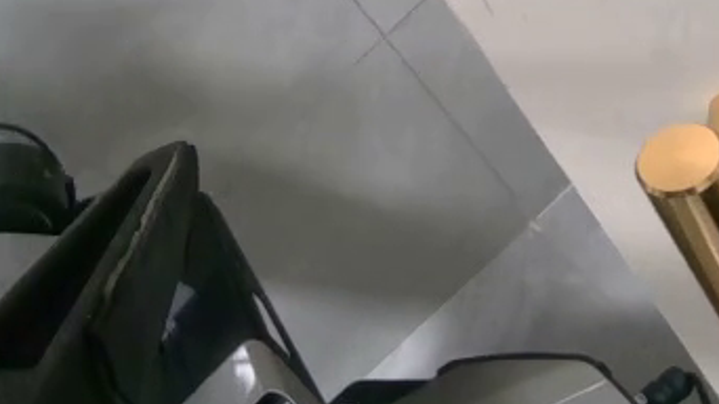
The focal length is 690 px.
| pixel (366,45) distance from viewpoint | 26.6 in |
| pixel (141,64) depth (from camera) | 24.9 in |
| pixel (381,81) z distance from camera | 27.7 in |
| pixel (38,74) distance from viewpoint | 24.2 in |
| pixel (541,293) distance from viewpoint | 37.0 in |
| sensor-to-pixel (545,289) distance | 37.0 in |
